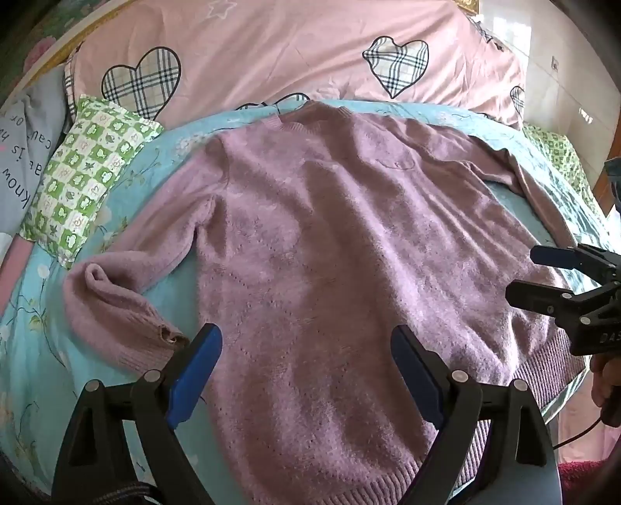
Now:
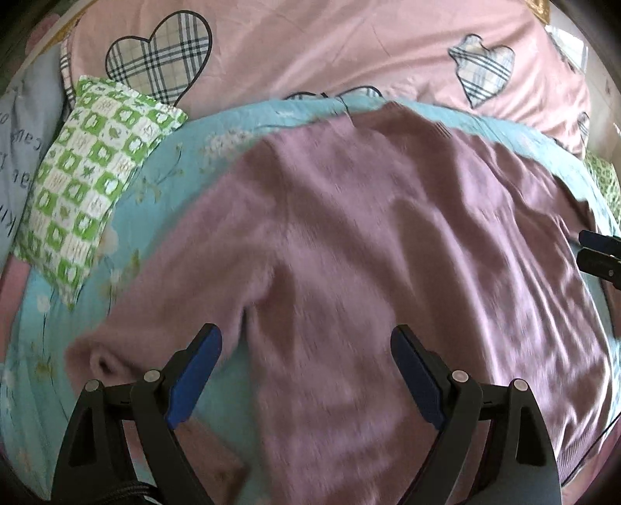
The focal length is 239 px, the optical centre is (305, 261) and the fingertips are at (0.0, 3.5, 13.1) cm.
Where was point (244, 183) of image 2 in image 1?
[202, 165]
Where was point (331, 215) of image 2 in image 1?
[257, 174]
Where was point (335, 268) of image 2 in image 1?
[257, 202]
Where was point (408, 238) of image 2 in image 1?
[312, 182]
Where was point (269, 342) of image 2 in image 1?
[210, 245]
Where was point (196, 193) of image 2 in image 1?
[169, 176]
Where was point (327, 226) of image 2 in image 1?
[254, 180]
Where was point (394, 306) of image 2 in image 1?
[298, 219]
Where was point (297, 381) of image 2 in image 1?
[227, 267]
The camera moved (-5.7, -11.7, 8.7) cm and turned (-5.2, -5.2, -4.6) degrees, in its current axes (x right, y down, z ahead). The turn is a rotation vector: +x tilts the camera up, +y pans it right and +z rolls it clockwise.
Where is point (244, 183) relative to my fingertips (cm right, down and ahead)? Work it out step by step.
Same point in image 1: (202, 165)
Lens distortion: too large to triangulate
Depth ≈ 27.1 cm
Right of the camera ≈ -7.4 cm
Down from the camera ≈ -9.3 cm
Offset = (right, down, depth) - fingertips = (-7.4, -9.3, 27.1) - (0.0, 3.5, 13.1) = (-7.4, -12.8, 14.0) cm
Between the fingers? no
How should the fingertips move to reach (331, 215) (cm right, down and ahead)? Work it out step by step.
Same point in image 1: (257, 174)
Lens distortion: too large to triangulate
Depth ≈ 24.0 cm
Right of the camera = (x - centre x) · depth / focal length = (331 - 305) · 24.0 / 239 = 2.6 cm
Down from the camera = (y - centre y) · depth / focal length = (215 - 261) · 24.0 / 239 = -4.6 cm
Offset = (right, down, depth) - fingertips = (2.6, -4.6, 24.0) - (0.0, 3.5, 13.1) = (2.6, -8.1, 10.9) cm
Between the fingers? no
